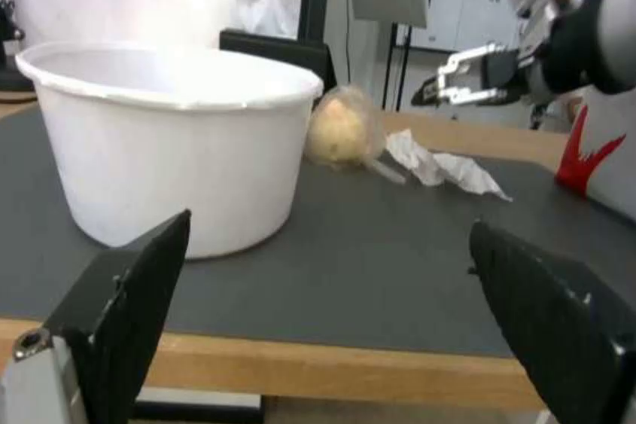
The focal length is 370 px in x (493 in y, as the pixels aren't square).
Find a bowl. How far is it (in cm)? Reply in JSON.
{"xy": [173, 148], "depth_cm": 21.3}
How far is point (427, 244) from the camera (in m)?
0.33
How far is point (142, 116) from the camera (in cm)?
20.2
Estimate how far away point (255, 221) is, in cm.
26.7
